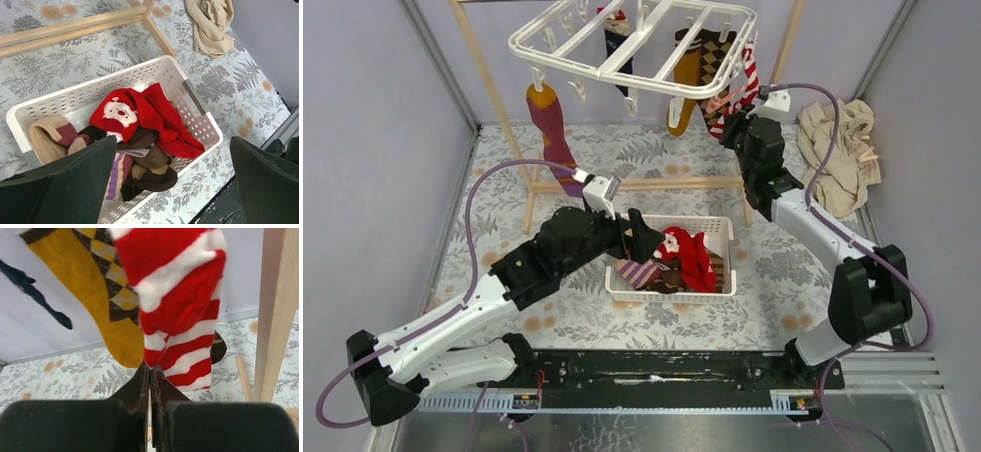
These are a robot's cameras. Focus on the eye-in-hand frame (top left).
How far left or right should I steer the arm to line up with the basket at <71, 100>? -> 17.4 cm left
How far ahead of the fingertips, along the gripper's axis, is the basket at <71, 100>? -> 14.9 cm
